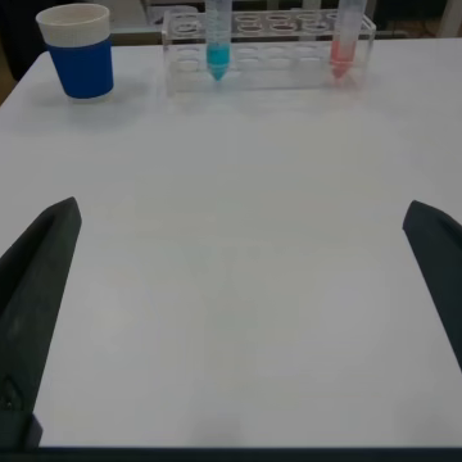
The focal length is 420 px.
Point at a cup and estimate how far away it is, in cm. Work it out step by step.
Position in the image: (84, 71)
Edge pixels: (51, 54), (111, 51)
Apparent size = √((111 - 51)² + (54 - 51)²) = 60 px
Physical size ≈ 6.4 cm
Distance from the camera = focal length × physical size / apparent size = 420 × 6.4 / 60 = 44.8 cm
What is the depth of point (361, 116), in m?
0.45
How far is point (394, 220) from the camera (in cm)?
33.1
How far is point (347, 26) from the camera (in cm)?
45.6
